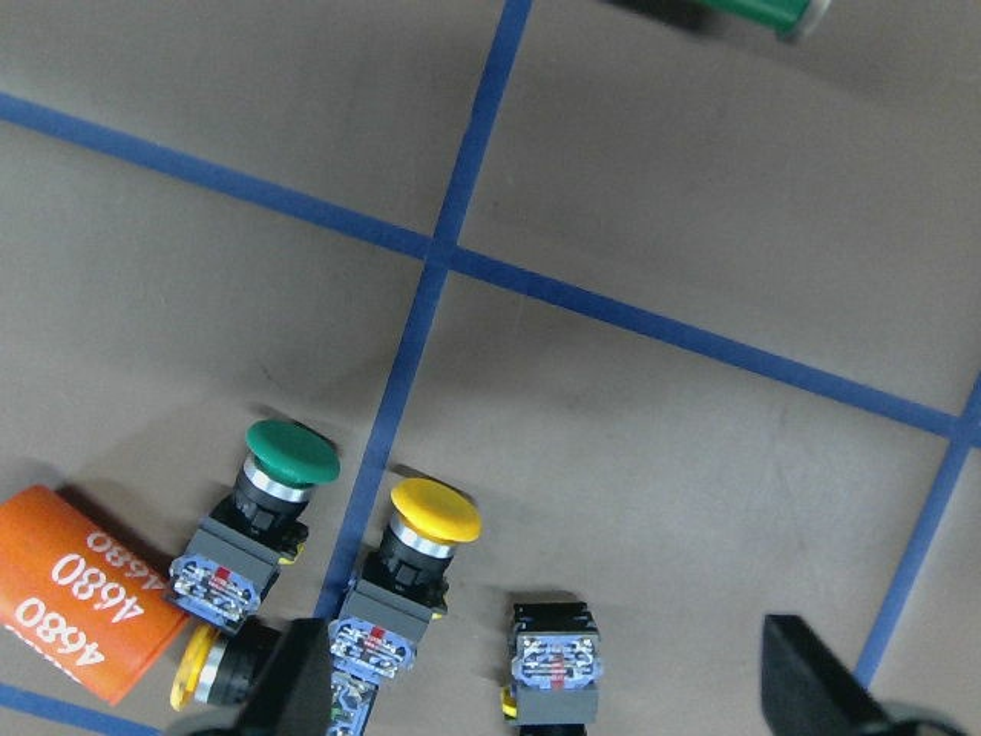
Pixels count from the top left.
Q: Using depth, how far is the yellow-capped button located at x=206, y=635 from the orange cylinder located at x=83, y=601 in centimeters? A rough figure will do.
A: 5cm
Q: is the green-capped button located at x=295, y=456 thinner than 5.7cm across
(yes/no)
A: yes
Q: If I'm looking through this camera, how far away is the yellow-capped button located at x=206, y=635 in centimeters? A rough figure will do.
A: 28cm
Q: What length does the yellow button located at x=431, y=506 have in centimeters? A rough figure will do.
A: 4cm
